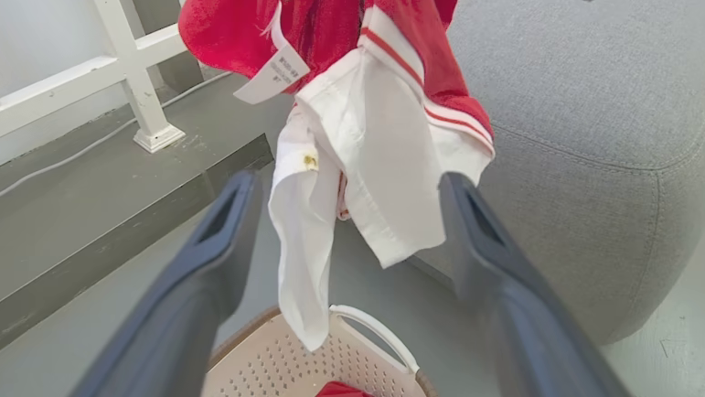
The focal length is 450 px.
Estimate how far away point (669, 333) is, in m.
0.585
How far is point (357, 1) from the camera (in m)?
0.202
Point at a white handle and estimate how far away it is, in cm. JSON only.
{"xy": [361, 316], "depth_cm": 44.9}
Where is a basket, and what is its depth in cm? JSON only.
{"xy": [264, 378], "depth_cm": 50.9}
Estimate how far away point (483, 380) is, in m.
0.554
